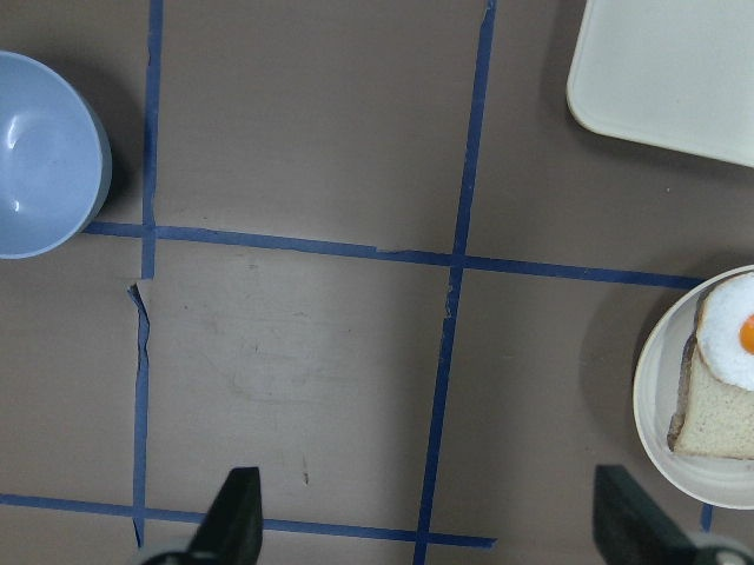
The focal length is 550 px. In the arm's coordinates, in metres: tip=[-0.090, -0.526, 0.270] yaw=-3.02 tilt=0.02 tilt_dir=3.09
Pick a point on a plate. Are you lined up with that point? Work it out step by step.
Plate: at (715, 482)
Going straight down, the gripper lands at: (392, 317)
Offset right in the image ≈ 0.262 m
Offset up in the image ≈ -0.142 m
Image right, in the arm's axes = (cos(yaw), sin(yaw)) = (cos(-3.02), sin(-3.02)) = (-0.993, -0.121)
Image up, in the arm's axes = (-sin(yaw), cos(yaw)) = (0.121, -0.993)
Move = offset right × image right + offset up × image up = 0.262 × (-0.993, -0.121) + (-0.142) × (0.121, -0.993) = (-0.277, 0.109) m
New position = tip + move = (-0.090, -0.526) + (-0.277, 0.109) = (-0.367, -0.417) m
Length of the move = √((-0.277)² + 0.109²) = 0.298 m
Lined up (within 0.02 m)? 0.298 ≥ 0.02, so no
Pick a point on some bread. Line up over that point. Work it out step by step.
Bread: at (713, 418)
Going straight down, the gripper lands at: (392, 317)
Offset right in the image ≈ 0.252 m
Offset up in the image ≈ -0.084 m
Image right, in the arm's axes = (cos(yaw), sin(yaw)) = (cos(-3.02), sin(-3.02)) = (-0.993, -0.121)
Image up, in the arm's axes = (-sin(yaw), cos(yaw)) = (0.121, -0.993)
Move = offset right × image right + offset up × image up = 0.252 × (-0.993, -0.121) + (-0.084) × (0.121, -0.993) = (-0.260, 0.053) m
New position = tip + move = (-0.090, -0.526) + (-0.260, 0.053) = (-0.350, -0.473) m
Length of the move = √((-0.260)² + 0.053²) = 0.265 m
Lined up before moving (within 0.02 m)? 0.265 ≥ 0.02, so no
